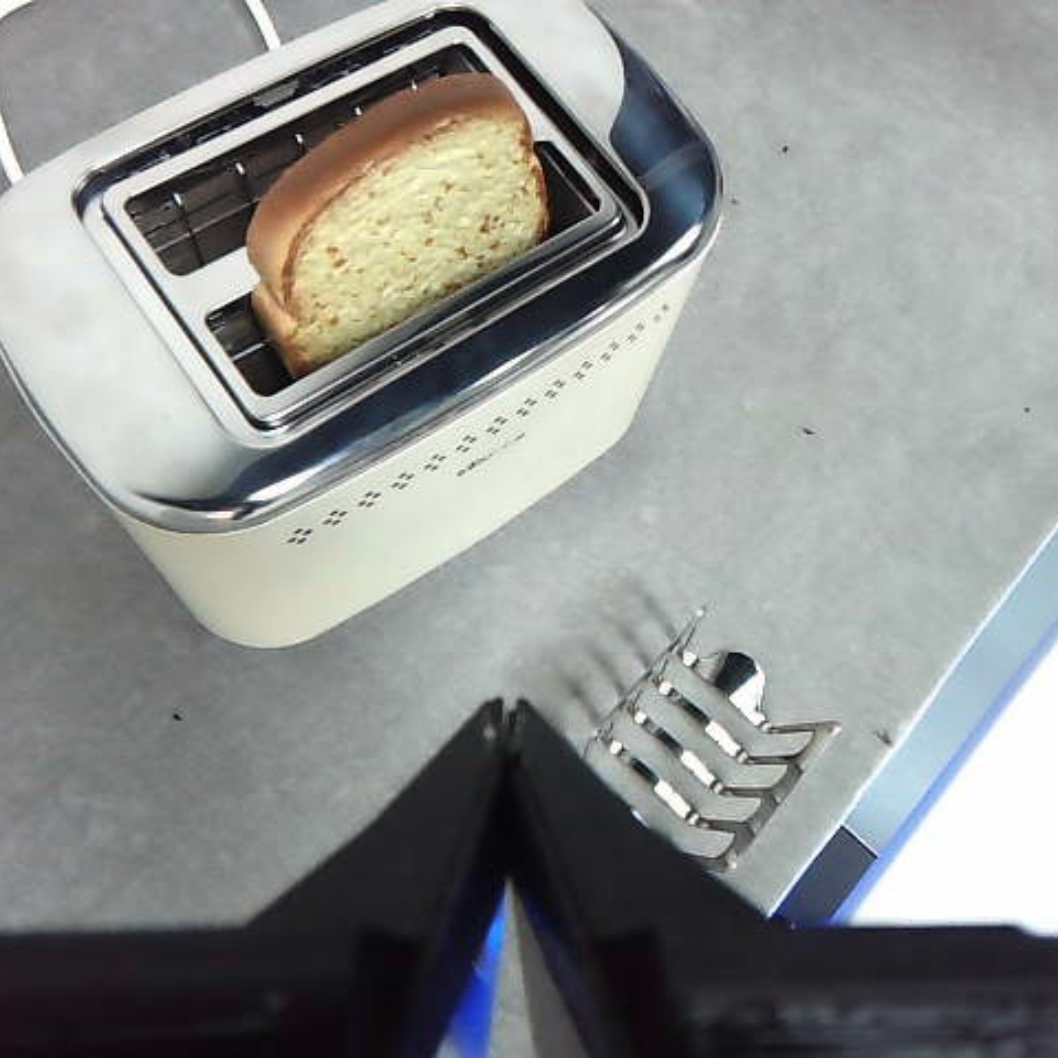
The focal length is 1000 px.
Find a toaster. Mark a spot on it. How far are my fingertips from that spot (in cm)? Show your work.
Where the fingertips would meet: at (514, 770), depth ≈ 12.3 cm
Toaster: at (285, 501), depth ≈ 31.1 cm
Ahead = object depth - fingertip depth = 31.1 - 12.3 = 18.8 cm
Right of the fingertips ≈ -7.0 cm
Down from the fingertips ≈ -3.9 cm
Total distance = sqrt(ahead^2 + right^2 + down^2) = sqrt(18.8^2 + (-7.0)^2 + (-3.9)^2) = 20.4 cm
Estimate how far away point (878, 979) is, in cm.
5.3
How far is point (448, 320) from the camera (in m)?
0.332
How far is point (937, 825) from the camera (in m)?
0.476
